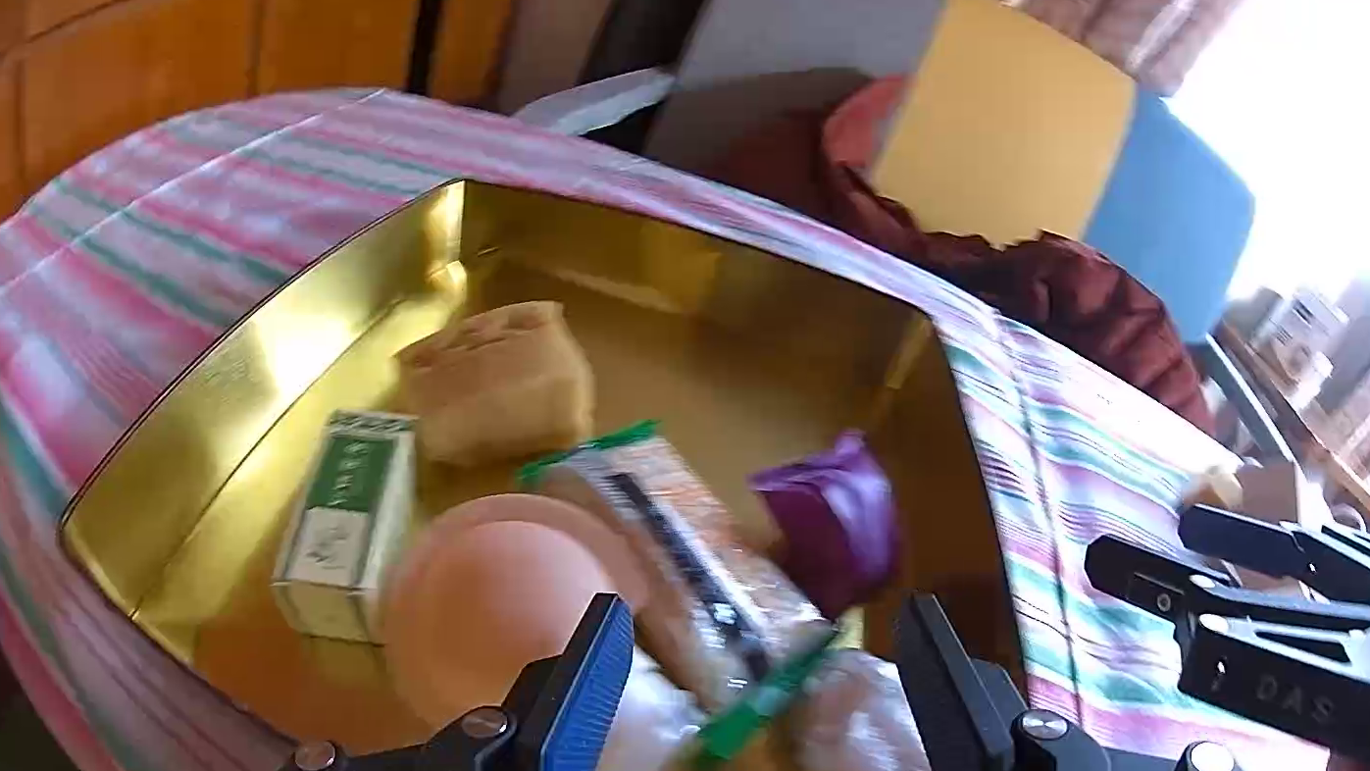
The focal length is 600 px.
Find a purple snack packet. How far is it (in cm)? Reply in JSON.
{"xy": [836, 516], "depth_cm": 19.1}
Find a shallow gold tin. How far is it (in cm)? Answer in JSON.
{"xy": [286, 337], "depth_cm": 17.9}
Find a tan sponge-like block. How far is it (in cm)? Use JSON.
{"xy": [502, 386], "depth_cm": 18.9}
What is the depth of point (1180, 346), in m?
0.632
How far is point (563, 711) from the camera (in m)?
0.080
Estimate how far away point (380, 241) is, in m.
0.226
